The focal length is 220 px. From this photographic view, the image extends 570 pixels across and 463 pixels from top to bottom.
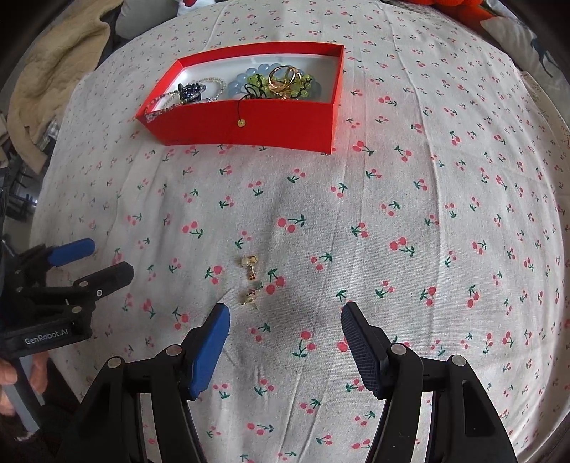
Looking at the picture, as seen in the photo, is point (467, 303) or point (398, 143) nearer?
point (467, 303)

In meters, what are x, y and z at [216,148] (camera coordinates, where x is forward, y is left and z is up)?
(0.179, 0.065, 0.094)

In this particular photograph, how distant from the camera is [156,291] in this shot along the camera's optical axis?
0.508ft

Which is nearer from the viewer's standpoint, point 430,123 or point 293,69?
point 293,69

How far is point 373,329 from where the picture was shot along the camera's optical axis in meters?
0.086

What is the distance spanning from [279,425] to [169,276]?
13.9 centimetres

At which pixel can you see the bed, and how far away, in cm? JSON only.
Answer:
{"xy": [410, 199], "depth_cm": 14.4}

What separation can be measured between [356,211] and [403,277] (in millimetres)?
57

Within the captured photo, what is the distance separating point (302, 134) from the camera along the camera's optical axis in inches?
5.77

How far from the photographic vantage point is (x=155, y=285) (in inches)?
6.16

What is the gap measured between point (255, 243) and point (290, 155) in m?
0.076

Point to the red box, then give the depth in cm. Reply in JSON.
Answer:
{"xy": [248, 124], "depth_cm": 14.6}

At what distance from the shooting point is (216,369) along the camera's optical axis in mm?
132

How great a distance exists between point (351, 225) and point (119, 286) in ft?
0.570

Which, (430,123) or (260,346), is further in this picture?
(430,123)

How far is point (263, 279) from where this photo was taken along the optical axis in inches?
5.84

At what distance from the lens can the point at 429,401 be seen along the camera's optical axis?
10.7 centimetres

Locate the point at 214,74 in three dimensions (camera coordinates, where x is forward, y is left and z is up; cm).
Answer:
(15.7, 7.1, 17.6)

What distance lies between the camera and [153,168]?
0.186m
